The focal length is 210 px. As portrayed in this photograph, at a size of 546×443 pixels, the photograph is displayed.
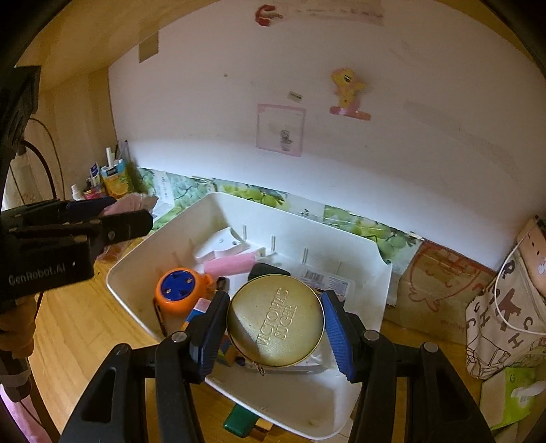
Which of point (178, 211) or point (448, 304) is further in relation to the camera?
point (178, 211)

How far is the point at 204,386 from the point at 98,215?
0.215m

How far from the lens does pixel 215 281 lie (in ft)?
0.981

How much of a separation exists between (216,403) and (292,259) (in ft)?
0.816

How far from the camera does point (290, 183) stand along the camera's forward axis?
12.01 inches

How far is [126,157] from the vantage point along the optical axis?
0.464m

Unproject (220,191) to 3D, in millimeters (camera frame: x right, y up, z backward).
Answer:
(-106, 92, -380)

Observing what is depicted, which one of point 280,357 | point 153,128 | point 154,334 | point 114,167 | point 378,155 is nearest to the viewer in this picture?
point 280,357

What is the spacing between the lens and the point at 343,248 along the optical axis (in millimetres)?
289

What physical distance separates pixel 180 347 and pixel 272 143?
11.05 inches

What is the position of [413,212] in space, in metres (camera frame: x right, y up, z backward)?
(0.184, 0.038, -0.237)

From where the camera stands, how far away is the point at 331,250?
0.302m

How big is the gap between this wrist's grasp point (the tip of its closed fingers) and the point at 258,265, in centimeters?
18.5

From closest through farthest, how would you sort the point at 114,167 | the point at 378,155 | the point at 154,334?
the point at 154,334, the point at 378,155, the point at 114,167

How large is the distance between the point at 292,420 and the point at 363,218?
274 mm

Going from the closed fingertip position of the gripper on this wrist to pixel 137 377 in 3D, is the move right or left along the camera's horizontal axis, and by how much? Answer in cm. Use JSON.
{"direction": "left", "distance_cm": 5.2}

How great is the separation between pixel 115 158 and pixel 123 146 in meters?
0.045

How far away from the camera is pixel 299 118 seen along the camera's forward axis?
239 millimetres

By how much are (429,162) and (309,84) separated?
174 millimetres

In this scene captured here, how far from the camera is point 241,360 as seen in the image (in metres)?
0.215

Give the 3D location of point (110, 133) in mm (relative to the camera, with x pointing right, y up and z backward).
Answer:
(-497, 320, -418)

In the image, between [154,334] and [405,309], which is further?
[405,309]

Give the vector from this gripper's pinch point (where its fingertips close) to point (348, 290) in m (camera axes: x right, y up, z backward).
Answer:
(0.096, -0.031, -0.137)

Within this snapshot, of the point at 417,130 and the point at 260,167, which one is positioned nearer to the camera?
the point at 417,130

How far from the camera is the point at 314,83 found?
20.1 centimetres

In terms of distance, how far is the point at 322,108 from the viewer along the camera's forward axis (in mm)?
218

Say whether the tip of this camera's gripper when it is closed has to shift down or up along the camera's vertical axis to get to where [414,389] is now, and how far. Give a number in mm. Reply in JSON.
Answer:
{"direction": "down", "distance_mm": 17}
